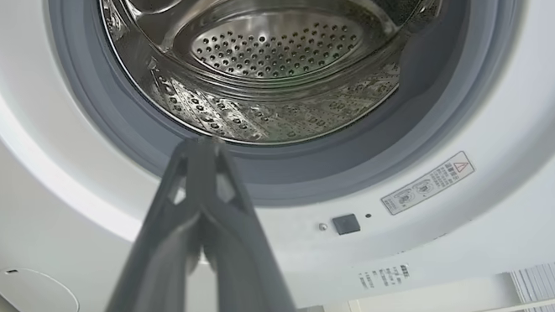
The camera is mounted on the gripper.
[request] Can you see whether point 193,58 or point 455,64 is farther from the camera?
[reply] Point 193,58
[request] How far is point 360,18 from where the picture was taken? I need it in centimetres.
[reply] Approx. 69.0cm
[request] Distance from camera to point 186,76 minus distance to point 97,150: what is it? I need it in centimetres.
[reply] Approx. 34.7cm
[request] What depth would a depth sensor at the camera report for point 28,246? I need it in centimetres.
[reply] Approx. 43.7cm
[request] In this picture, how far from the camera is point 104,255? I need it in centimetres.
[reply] Approx. 44.0cm
